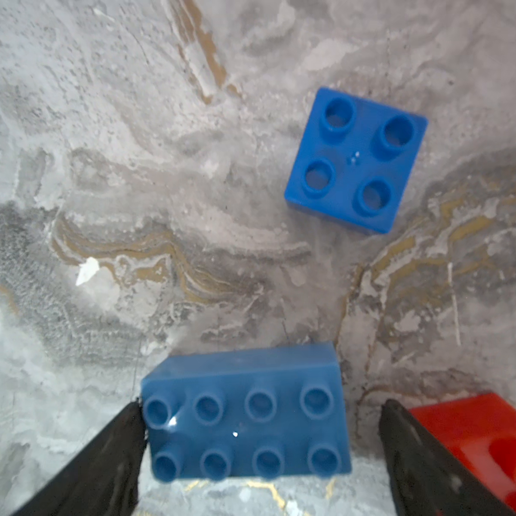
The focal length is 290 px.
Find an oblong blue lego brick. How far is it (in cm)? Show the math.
Position in the image: (279, 375)
Edge pixels: (165, 424), (344, 407)
Apparent size = √((344 - 165)² + (424 - 407)²) = 180 px
Physical size ≈ 5.4 cm
Depth = focal length · physical size / apparent size = 290 · 5.4 / 180 = 8.7 cm
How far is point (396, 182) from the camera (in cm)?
8.1
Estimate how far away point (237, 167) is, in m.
0.107
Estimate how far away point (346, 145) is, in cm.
8.3
